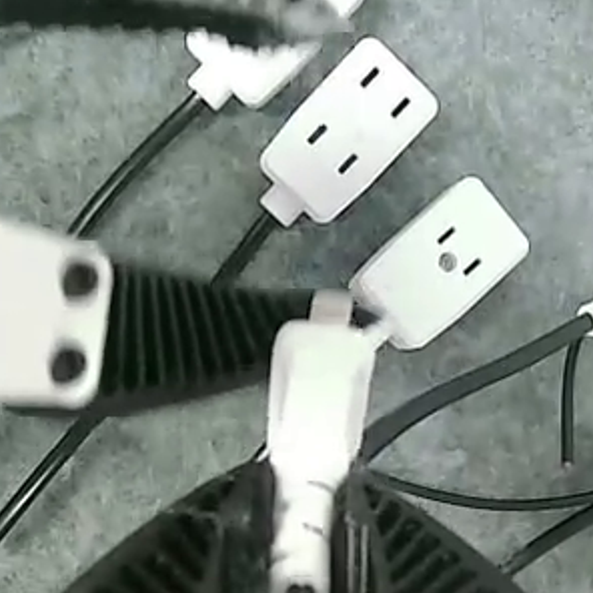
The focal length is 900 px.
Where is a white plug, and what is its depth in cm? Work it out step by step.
Pixel: (459, 247)
Opposite edges: (383, 316), (504, 208)
Apparent size = √((504 − 383)² + (316 − 208)²) = 162 px
True size ≈ 4.8 cm
Distance from the camera = focal length × true size ÷ apparent size = 900 × 4.8 ÷ 162 = 26.7 cm
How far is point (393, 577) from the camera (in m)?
0.11
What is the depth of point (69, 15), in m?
0.13
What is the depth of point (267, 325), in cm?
14.4
